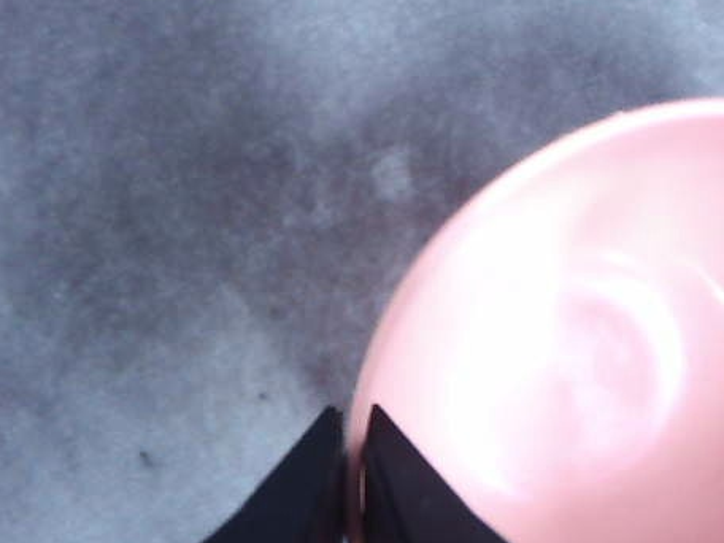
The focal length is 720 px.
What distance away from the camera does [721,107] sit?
111mm

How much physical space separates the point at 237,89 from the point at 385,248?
5.0 centimetres

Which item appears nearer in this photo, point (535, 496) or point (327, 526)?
point (327, 526)

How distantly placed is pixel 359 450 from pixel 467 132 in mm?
94

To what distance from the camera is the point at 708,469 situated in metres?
0.16

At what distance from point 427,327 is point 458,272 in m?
0.01

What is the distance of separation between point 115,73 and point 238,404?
0.260 feet

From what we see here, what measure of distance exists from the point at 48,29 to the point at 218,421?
0.10 m

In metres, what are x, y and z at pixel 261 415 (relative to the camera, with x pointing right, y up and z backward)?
(-0.023, -0.033, -0.166)

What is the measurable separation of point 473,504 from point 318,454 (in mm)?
64

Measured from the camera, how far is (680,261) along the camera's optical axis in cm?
15.8

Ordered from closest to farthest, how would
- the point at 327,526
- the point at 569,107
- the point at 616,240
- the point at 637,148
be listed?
the point at 327,526, the point at 637,148, the point at 616,240, the point at 569,107

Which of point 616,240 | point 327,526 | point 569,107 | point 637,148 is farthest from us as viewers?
point 569,107

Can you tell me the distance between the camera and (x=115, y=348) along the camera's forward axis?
0.16 metres

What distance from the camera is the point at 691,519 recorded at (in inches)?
6.26

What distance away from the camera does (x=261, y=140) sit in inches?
6.51

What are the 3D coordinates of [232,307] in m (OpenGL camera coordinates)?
(-0.030, -0.008, -0.164)

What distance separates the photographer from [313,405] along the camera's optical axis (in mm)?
168

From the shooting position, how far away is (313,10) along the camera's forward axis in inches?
6.60

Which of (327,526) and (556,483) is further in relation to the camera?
(556,483)

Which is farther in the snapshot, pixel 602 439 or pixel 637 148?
pixel 602 439

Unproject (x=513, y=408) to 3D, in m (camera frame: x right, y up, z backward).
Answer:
(0.034, -0.031, -0.164)

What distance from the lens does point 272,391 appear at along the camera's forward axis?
166 mm
